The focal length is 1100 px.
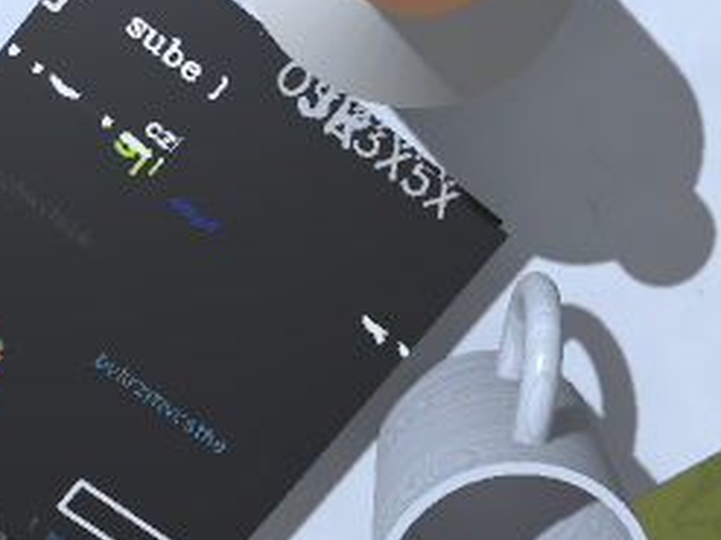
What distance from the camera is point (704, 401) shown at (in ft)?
1.14

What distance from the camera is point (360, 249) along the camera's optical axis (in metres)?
0.32

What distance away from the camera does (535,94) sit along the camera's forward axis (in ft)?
1.06

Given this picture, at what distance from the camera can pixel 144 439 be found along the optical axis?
33.4 cm

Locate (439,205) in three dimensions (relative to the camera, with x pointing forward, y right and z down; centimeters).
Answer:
(31.3, 2.3, -1.8)

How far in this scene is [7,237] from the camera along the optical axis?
12.58 inches

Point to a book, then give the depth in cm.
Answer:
(109,322), 32.5 cm

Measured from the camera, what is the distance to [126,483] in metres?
0.34

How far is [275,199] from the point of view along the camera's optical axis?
31.4 cm

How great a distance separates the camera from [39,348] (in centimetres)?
32.7

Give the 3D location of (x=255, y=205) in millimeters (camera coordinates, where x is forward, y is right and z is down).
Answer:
(315, -29, -18)
